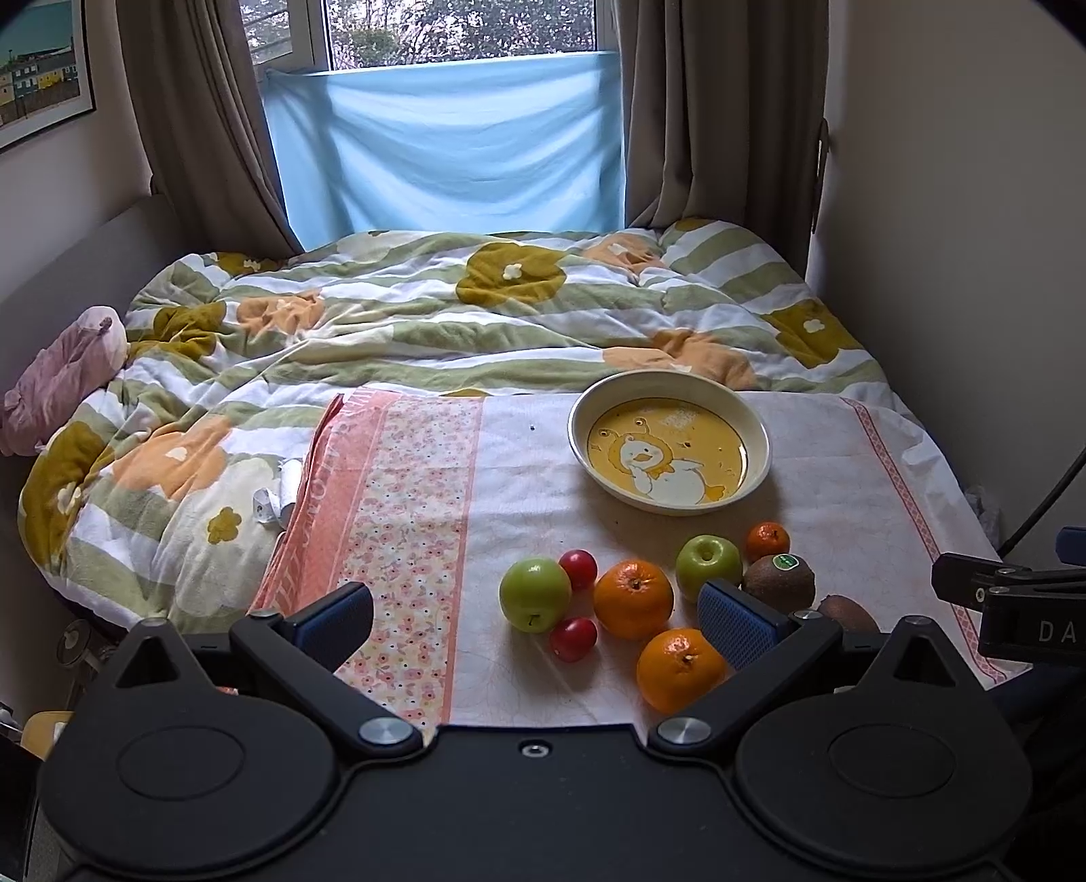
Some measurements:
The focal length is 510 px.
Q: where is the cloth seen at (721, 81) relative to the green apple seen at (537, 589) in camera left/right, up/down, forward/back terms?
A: 49.2 cm to the right / 111.4 cm up / 62.8 cm forward
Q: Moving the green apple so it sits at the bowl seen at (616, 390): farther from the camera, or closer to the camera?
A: farther
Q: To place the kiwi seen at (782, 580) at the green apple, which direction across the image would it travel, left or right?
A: left
